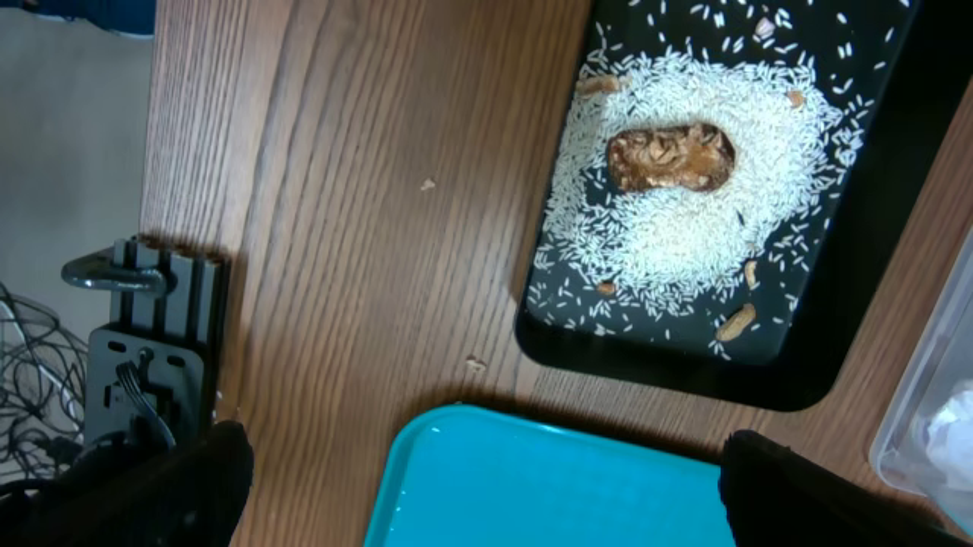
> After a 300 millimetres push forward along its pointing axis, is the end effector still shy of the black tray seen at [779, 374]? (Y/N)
N
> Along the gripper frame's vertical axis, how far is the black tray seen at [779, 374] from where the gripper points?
down 119 millimetres
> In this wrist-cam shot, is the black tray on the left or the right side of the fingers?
right
